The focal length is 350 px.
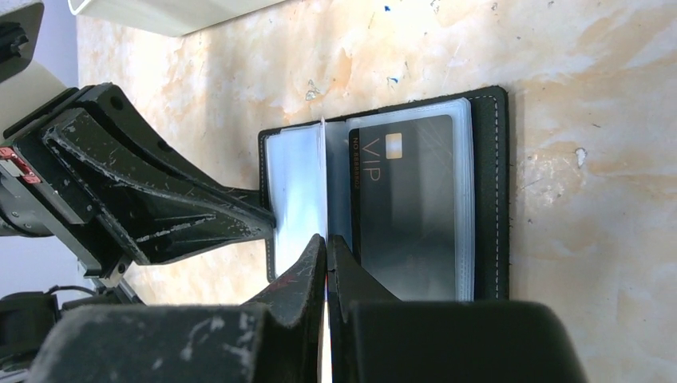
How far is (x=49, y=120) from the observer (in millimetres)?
164

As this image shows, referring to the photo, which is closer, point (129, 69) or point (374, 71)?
point (374, 71)

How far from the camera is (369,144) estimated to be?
166 mm

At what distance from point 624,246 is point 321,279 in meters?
0.096

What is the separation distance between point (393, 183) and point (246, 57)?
15.8 centimetres

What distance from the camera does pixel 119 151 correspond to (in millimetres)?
177

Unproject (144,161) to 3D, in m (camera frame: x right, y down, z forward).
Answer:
(-0.109, -0.018, 0.193)

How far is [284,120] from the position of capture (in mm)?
221

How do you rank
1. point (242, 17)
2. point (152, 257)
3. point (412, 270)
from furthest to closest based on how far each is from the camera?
point (242, 17)
point (152, 257)
point (412, 270)

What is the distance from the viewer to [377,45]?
0.550 ft

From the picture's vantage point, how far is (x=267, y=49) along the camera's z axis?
228mm

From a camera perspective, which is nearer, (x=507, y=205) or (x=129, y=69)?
(x=507, y=205)

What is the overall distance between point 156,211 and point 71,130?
62 mm

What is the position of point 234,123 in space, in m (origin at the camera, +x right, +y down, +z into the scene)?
(-0.080, -0.054, 0.263)

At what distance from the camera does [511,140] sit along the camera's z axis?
0.128m

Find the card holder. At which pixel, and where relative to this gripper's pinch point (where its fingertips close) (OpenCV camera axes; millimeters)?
(489, 192), offset (61, -21, -18)

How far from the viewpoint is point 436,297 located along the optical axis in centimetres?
14.7

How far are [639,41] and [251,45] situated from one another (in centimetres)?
21.3
